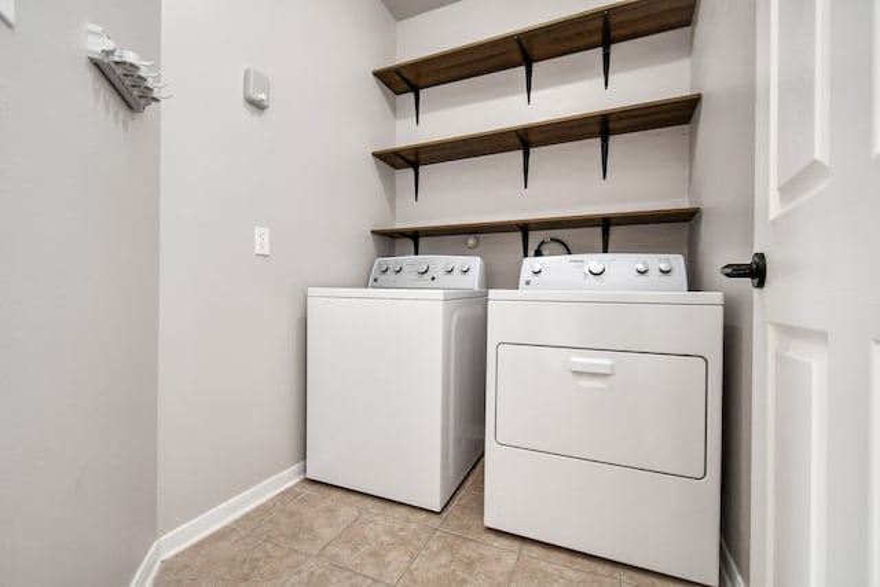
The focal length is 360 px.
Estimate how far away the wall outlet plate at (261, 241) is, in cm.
150.3
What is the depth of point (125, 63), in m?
0.845
